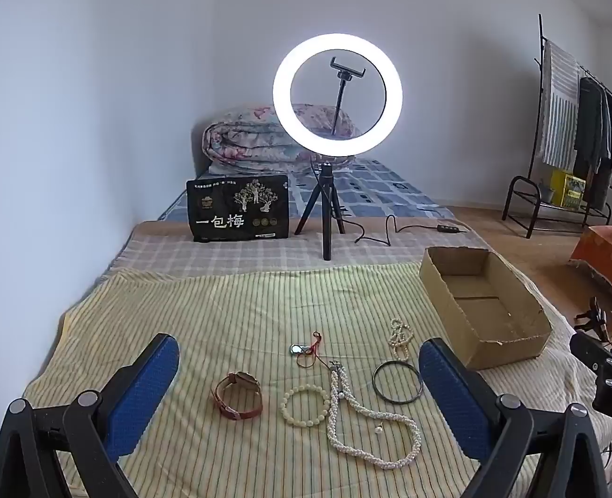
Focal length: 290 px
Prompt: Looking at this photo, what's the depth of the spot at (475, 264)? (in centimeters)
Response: Roughly 53.7 cm.

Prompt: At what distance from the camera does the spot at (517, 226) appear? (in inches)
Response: Its depth is about 68.7 in.

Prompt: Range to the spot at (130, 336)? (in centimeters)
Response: 36.3 cm or so.

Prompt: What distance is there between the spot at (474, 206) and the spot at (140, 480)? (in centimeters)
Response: It's about 245.4 cm.

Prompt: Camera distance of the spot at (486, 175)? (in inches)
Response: The camera is 74.8 in from the spot at (486, 175).

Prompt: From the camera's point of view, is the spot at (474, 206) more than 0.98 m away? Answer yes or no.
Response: Yes

